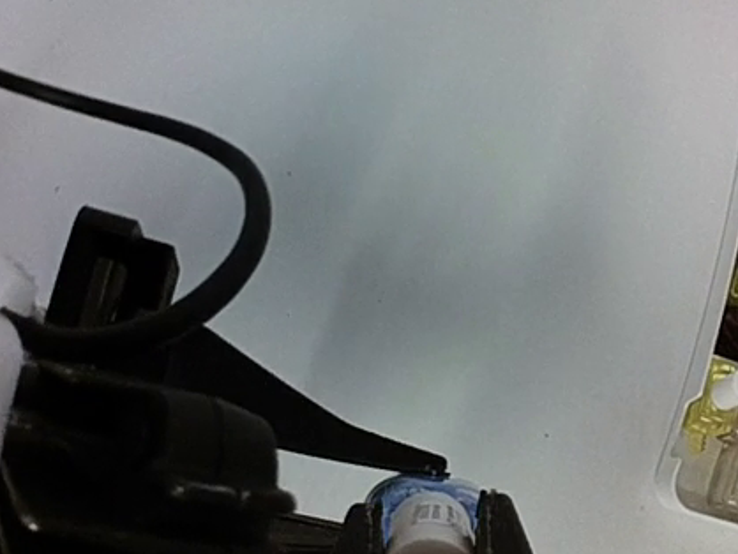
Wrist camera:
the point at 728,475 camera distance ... 0.256 meters
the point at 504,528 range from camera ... 0.081 meters
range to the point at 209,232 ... 0.395 meters
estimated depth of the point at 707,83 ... 0.358 meters
